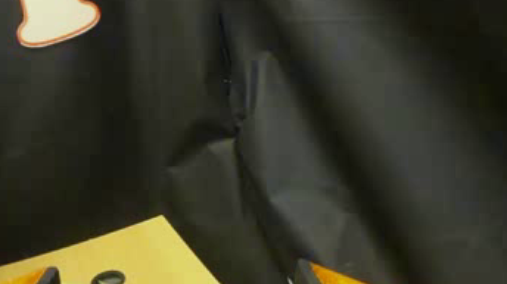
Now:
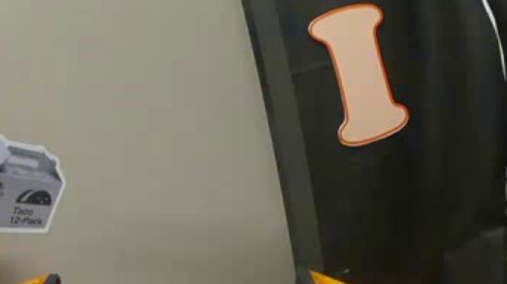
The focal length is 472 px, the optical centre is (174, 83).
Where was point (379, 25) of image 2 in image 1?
out of view
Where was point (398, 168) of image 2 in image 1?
[100, 74]
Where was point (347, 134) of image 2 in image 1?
[27, 35]
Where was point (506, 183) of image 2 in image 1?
[227, 87]
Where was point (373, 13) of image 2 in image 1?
out of view
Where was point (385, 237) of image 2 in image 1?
[89, 147]
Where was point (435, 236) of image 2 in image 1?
[153, 145]
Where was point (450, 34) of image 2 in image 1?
out of view
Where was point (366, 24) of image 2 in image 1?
out of view
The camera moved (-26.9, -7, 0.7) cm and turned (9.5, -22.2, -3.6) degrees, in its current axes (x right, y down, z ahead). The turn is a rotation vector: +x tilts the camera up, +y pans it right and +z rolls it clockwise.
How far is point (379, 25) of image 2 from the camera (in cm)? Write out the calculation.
Match in image 1: out of view, so can't triangulate
Depth: about 89.9 cm
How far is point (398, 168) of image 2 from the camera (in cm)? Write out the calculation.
Match in image 1: (100, 74)
Lens distortion: too large to triangulate
Depth: about 88.2 cm
